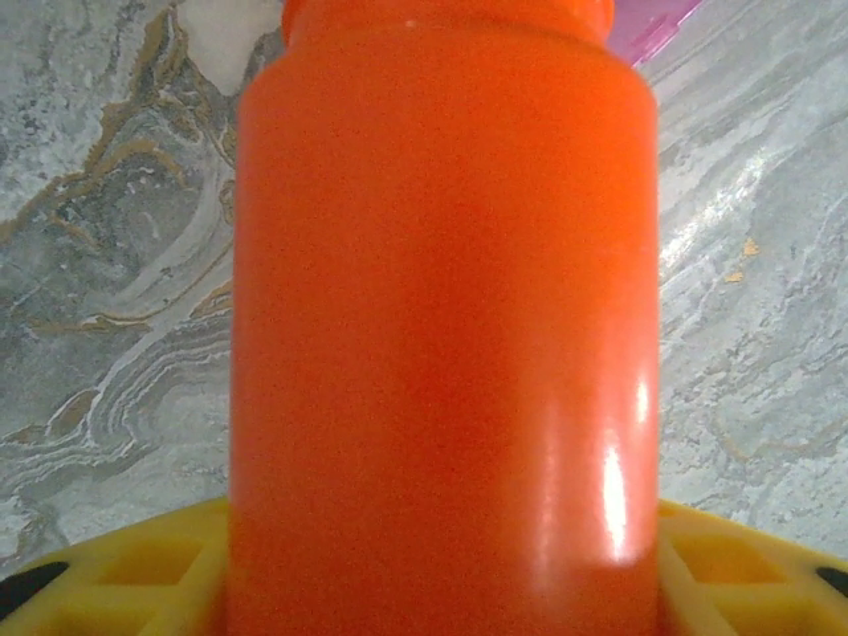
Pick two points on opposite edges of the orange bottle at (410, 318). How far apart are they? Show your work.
True size ≈ 5.4 cm
Opposite edges: (233, 318), (657, 318)
Apparent size = 657 - 233 = 424 px
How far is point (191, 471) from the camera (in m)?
0.13
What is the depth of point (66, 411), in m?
0.12
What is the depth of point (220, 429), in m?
0.13
